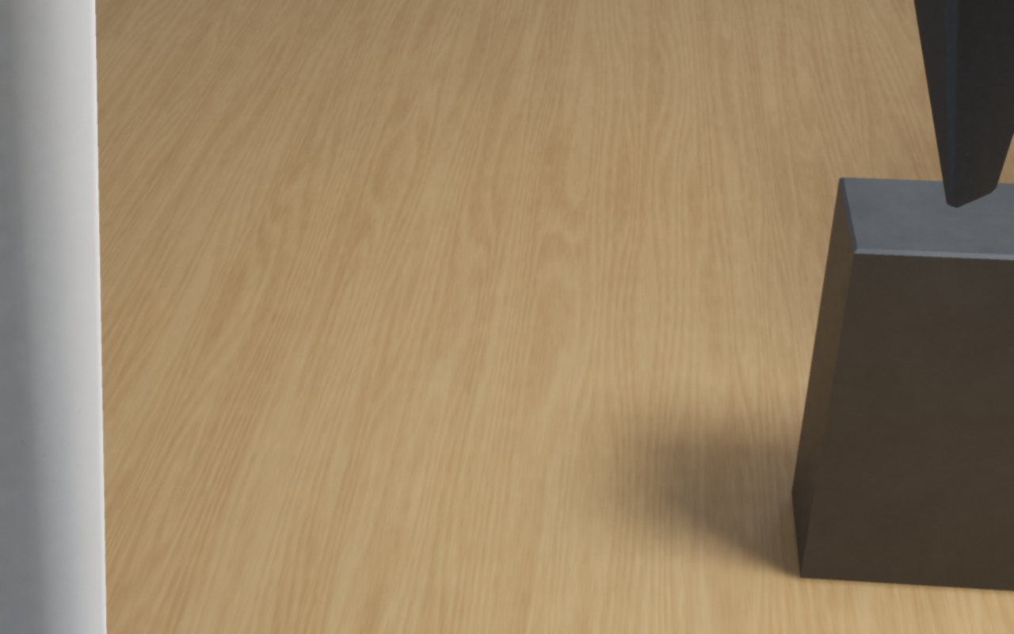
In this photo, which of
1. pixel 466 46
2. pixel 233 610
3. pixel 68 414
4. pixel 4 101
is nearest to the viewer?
pixel 4 101

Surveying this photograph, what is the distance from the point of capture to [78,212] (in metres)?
0.247

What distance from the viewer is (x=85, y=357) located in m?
0.266

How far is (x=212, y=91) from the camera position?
9.763ft

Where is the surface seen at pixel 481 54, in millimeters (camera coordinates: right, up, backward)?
(-59, 604, -3110)

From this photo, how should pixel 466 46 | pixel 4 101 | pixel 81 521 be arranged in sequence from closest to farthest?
pixel 4 101 < pixel 81 521 < pixel 466 46

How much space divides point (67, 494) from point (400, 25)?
3.061 meters

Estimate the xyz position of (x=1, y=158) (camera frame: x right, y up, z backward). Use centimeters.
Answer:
(-8.4, 2.6, -22.6)

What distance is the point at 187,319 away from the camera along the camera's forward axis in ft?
7.510

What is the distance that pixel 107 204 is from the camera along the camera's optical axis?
2595mm

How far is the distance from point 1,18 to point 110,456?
1.887 metres

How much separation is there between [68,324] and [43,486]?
3.7 cm

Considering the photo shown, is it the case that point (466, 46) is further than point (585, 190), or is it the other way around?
point (466, 46)

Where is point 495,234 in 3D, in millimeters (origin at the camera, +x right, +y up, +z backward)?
(-21, 151, -2490)

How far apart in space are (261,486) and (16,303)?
1751mm

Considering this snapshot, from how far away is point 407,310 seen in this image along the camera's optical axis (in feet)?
7.554

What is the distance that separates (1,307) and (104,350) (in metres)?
2.062

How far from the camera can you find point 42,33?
0.220 metres

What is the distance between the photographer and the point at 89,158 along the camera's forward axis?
24.5 centimetres

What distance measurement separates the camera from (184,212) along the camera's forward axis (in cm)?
256.7

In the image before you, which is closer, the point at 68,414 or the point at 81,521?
the point at 68,414

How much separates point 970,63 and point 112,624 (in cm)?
161.5

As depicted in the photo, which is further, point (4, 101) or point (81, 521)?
point (81, 521)
